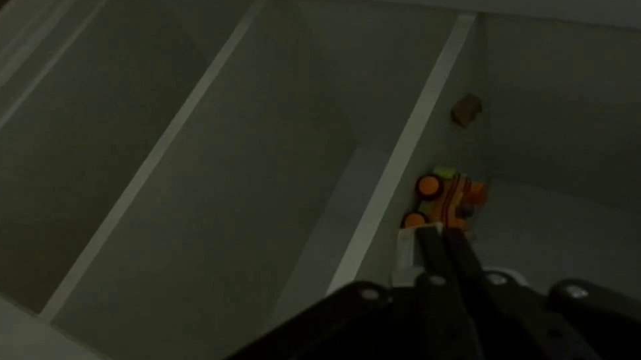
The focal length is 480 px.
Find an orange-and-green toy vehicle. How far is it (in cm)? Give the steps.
Location: (452, 196)
Opposite edges: (416, 194), (472, 214)
Size in the image = sqrt((472 - 416)^2 + (214 - 194)^2) = 59 px
Actual size ≈ 6.7 cm
Depth = focal length * actual size / size in the image = 480 * 6.7 / 59 = 54.5 cm
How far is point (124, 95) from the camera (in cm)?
82.9
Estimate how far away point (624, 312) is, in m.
0.11
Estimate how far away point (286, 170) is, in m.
0.79
